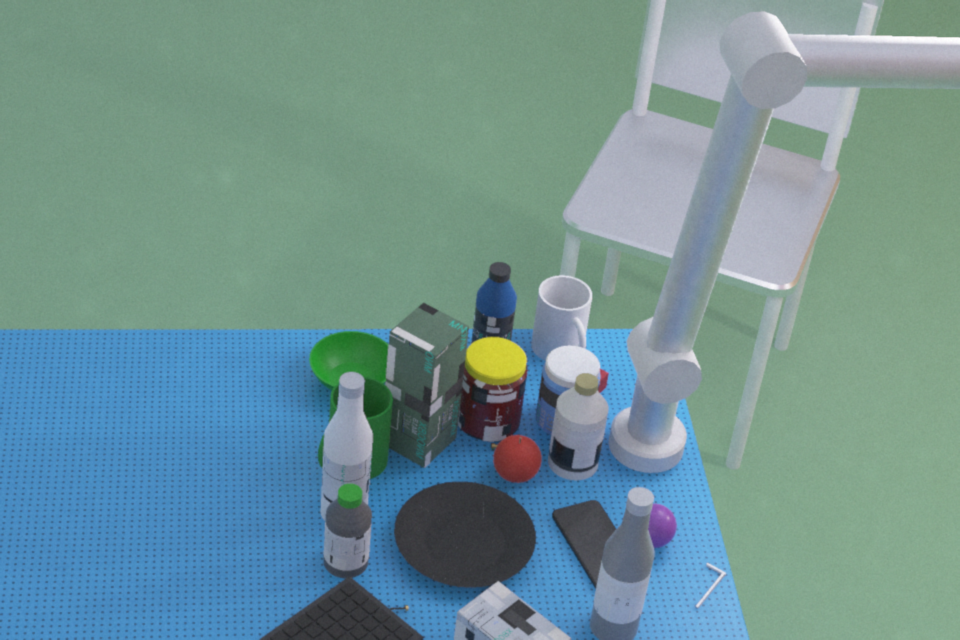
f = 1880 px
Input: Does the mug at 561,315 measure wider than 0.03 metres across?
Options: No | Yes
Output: Yes
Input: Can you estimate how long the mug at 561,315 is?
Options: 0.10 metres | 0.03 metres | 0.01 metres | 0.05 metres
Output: 0.10 metres
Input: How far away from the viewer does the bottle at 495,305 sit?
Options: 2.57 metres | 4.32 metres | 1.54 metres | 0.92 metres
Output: 2.57 metres
